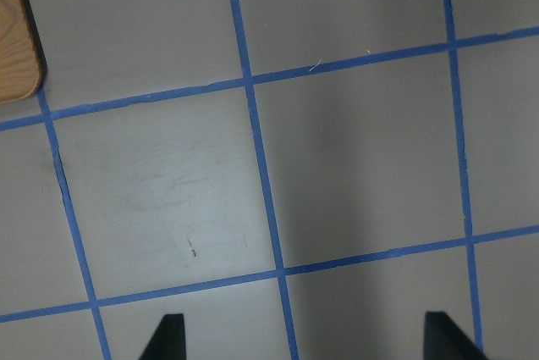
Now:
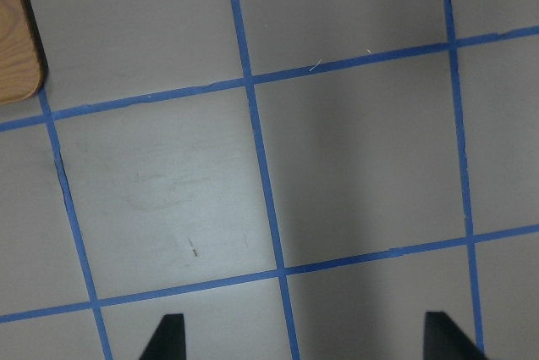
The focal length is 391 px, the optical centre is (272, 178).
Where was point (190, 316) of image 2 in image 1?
[190, 316]
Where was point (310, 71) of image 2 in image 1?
[310, 71]
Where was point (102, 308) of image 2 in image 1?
[101, 308]
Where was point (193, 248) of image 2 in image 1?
[192, 248]
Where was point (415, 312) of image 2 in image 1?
[415, 312]
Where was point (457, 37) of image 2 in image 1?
[457, 38]
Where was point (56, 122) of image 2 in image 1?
[55, 122]
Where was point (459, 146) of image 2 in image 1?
[458, 146]
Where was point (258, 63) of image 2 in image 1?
[258, 63]
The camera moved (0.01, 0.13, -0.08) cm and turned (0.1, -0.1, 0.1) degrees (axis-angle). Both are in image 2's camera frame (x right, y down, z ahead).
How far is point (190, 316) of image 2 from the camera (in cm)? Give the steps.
In image 1: (190, 316)
Lens distortion: small
With the camera's turn undone = (190, 316) rotated by (-0.1, 0.1, -0.1) degrees = (191, 317)
Shift in x = 191 − 190 = 1 px, too small to triangulate
Depth by eye ≈ 50.1 cm
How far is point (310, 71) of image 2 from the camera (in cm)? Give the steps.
In image 1: (310, 71)
Lens distortion: small
With the camera's turn undone = (310, 71) rotated by (-0.1, 0.1, -0.1) degrees = (310, 72)
Shift in y = 72 − 71 = 1 px, too small to triangulate
Depth by eye ≈ 45.6 cm
